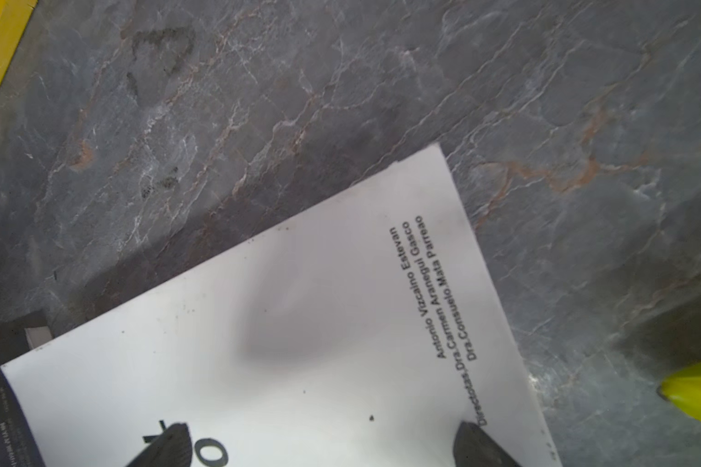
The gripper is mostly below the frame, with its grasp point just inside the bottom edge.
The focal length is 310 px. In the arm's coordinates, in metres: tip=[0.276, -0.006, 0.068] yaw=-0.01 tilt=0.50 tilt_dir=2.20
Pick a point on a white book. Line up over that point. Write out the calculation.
White book: at (324, 348)
Going straight down, the gripper lands at: (331, 414)
Error right in the image ≈ -0.002 m
Error up in the image ≈ 0.022 m
Image right, in the arm's axes = (cos(yaw), sin(yaw)) = (cos(-0.01), sin(-0.01)) = (1.000, -0.010)
Image up, in the arm's axes = (-sin(yaw), cos(yaw)) = (0.010, 1.000)
Move = error right · image right + error up · image up = -0.002 · (1.000, -0.010) + 0.022 · (0.010, 1.000) = (-0.002, 0.022) m
New position = tip + move = (0.276, -0.006) + (-0.002, 0.022) = (0.274, 0.016) m
Length of the move = √((-0.002)² + 0.022²) = 0.022 m
Already lined up (within 0.02 m)? 0.022 ≥ 0.02, so no
